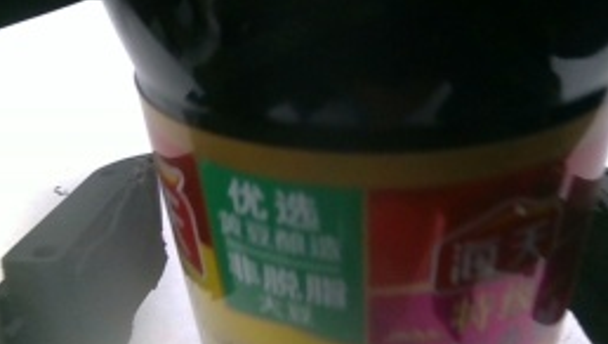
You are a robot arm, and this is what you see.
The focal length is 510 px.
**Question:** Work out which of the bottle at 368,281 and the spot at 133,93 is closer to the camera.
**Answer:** The bottle at 368,281

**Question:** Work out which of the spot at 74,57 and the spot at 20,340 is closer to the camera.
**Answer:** The spot at 20,340

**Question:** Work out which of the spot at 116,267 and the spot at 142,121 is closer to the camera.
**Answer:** The spot at 116,267

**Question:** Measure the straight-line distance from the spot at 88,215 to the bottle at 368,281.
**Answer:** 1.8 inches

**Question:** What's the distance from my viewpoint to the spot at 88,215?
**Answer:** 2.9 inches

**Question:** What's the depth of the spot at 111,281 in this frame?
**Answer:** 2.9 inches

